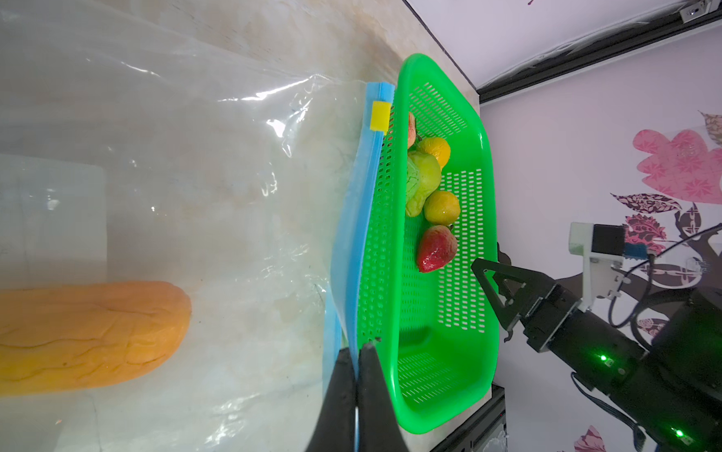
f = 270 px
When the zipper located at <365, 212> and the basket located at <425, 377> are compared by distance to the camera, the closer is the zipper.
From the lens, the zip-top bag located at <169, 164> is about 20.2 centimetres away.
The point at <569, 155> has a depth from the camera of 64.4 centimetres.
The point at <288, 121> appears at a camera distance of 28.3 centimetres.
